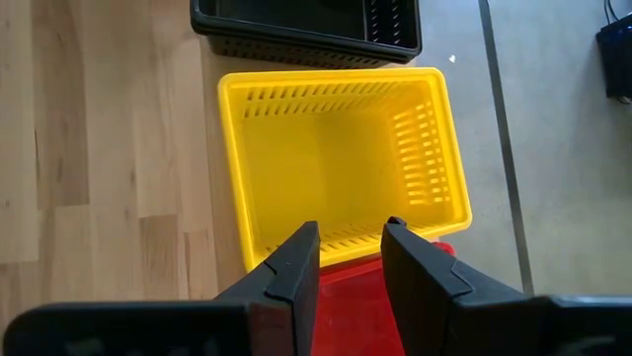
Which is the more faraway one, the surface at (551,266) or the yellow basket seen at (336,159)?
the surface at (551,266)
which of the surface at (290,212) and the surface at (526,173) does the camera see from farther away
the surface at (526,173)
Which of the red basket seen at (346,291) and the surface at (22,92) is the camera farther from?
the surface at (22,92)
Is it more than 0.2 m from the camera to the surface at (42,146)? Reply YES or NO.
YES
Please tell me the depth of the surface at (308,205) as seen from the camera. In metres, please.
about 0.260 m
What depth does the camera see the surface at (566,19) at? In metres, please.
about 1.907 m
